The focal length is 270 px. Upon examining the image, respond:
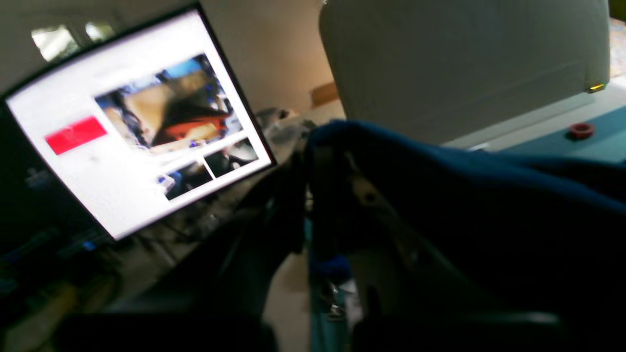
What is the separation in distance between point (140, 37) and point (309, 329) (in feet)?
2.082

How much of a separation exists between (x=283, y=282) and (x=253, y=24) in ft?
10.063

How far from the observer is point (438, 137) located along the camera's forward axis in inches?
30.71

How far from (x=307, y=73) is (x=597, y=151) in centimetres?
300.8

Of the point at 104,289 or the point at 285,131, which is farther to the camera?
the point at 285,131

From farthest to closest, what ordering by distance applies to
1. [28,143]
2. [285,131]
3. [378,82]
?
[285,131] → [378,82] → [28,143]

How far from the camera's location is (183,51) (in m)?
0.530

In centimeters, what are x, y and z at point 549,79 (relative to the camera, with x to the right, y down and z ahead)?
(66.0, -28.3, 74.7)

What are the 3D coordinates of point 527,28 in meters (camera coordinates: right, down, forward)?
(0.546, -0.392, 0.682)

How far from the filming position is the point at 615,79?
29.42 inches

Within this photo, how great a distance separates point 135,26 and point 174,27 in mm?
69

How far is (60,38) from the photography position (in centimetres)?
192.9

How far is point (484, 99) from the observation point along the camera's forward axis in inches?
29.48

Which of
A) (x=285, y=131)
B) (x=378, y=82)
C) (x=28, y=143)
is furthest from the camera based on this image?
(x=285, y=131)

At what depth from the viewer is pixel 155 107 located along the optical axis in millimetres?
547

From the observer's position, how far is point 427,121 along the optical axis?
753mm

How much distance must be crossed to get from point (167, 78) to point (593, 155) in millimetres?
907

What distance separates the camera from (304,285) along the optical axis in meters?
0.563

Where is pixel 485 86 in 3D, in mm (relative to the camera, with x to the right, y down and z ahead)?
(465, -257, 733)

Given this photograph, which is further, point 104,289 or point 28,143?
point 104,289

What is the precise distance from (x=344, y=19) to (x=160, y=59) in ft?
1.320

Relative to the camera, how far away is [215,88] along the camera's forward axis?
564mm

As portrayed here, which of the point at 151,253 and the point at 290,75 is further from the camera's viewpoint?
the point at 290,75
